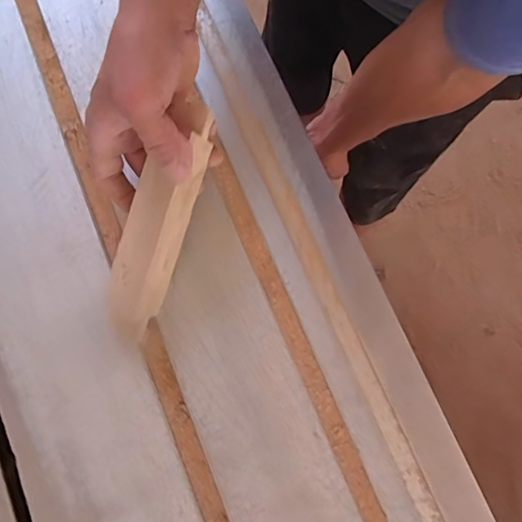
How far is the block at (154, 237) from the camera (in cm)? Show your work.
Edge pixels: (198, 101), (122, 335)
Real span ≈ 18.0 cm
Span in pixels = √((198 − 122)² + (335 − 101)²) = 246 px
Focal length ≈ 460 px
Depth = focal length × real span ÷ span in pixels = 460 × 18.0 ÷ 246 = 33.7 cm
